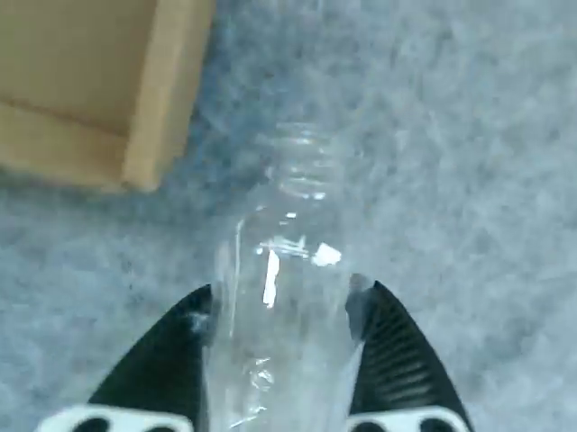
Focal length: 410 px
depth check: the spot at pixel <443, 16> vs the spot at pixel <553, 213>, which is farther
Answer:
spot at pixel <553, 213>
the depth at the spot at pixel <389, 18> in inches?
Answer:
4.5
Which of these two is further from the camera: the spot at pixel <13, 41>, the spot at pixel <141, 262>?
Answer:
spot at pixel <141, 262>
How far away from the viewer does the spot at pixel <285, 84> sit in inches?
Answer:
4.7
